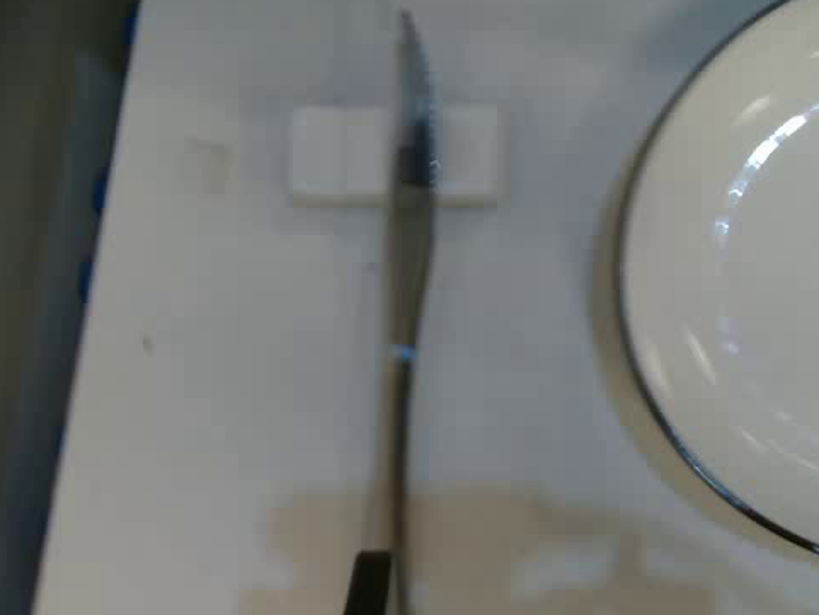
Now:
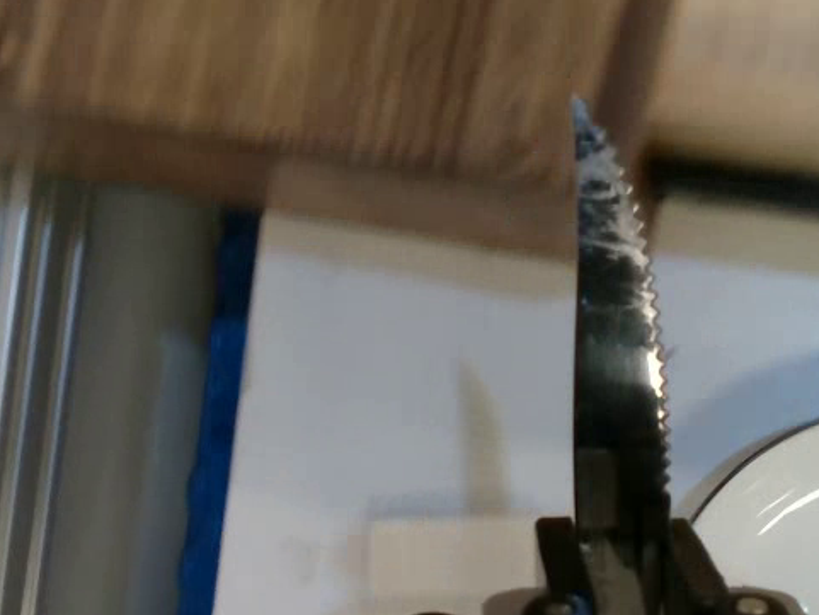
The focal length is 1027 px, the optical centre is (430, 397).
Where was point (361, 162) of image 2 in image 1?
out of view
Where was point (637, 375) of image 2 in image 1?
out of view
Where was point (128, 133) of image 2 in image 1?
out of view
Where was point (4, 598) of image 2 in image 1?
out of view
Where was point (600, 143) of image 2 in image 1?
out of view
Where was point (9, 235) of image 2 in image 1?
out of view
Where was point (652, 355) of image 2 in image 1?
out of view
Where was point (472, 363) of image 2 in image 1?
out of view
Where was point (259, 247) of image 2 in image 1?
out of view
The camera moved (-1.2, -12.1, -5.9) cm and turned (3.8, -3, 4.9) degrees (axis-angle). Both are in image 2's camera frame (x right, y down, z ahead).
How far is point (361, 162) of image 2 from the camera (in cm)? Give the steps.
Match in image 1: out of view, so can't triangulate
Depth by eye ~ 33.2 cm
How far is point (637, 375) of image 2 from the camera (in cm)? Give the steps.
Match in image 1: out of view, so can't triangulate
Depth by eye ~ 16.6 cm
